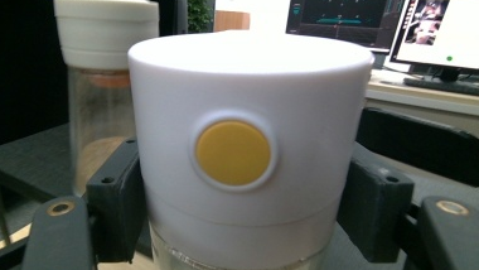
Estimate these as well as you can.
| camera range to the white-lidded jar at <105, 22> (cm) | 13.2 |
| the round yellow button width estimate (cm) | 1.6 |
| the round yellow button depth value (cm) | 5.9 |
